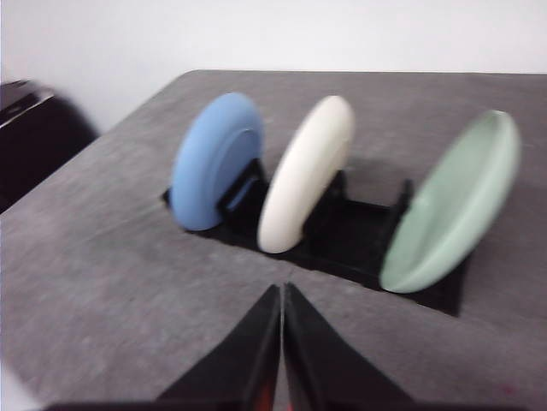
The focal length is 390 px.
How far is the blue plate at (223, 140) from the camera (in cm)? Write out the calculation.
Physical span ≈ 18.4 cm
Opposite edges: (177, 222), (250, 100)
Span in pixels = √((250 − 177)² + (222 − 100)²) = 142 px
Distance from the camera = focal length × physical span ÷ span in pixels = 390 × 18.4 ÷ 142 = 50.5 cm
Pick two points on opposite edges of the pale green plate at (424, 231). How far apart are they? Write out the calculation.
Physical span ≈ 17.4 cm
Opposite edges: (395, 291), (514, 122)
Span in pixels = √((514 − 395)² + (291 − 122)²) = 207 px
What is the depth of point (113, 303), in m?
0.538
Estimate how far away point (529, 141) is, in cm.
53.7
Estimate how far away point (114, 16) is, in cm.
109.4
